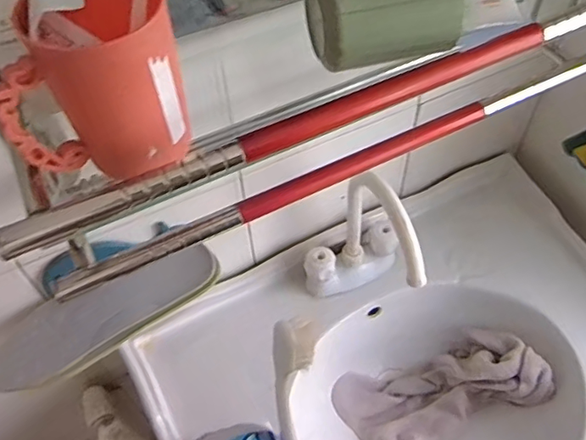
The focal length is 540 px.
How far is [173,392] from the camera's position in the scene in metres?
0.727

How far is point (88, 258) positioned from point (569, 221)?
717 millimetres

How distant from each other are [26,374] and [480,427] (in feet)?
1.916

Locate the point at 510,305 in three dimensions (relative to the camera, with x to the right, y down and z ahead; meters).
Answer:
(0.318, 0.124, 0.780)

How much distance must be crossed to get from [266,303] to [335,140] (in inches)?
10.19

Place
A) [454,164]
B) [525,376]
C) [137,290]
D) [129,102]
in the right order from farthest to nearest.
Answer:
[454,164] → [525,376] → [137,290] → [129,102]

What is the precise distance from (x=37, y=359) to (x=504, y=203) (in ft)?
2.273

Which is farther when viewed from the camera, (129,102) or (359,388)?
(359,388)

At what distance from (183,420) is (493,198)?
0.576 m

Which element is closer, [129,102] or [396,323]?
[129,102]

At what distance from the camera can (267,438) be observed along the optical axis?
0.267 meters

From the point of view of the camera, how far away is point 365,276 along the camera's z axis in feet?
2.597

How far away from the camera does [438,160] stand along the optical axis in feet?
2.610

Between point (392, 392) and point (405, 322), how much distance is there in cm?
11.2

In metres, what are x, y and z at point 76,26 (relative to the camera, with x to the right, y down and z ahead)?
(-0.136, -0.121, 0.340)

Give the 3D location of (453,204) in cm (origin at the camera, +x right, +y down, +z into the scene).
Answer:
(26.3, -2.6, 87.7)

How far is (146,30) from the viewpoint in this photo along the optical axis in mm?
295

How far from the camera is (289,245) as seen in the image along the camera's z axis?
2.530ft

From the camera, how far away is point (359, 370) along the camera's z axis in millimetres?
844

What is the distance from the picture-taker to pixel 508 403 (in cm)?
75.5

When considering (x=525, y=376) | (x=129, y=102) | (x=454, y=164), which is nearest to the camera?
(x=129, y=102)

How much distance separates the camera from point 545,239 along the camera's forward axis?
0.829 meters

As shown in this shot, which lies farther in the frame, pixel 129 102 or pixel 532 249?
pixel 532 249
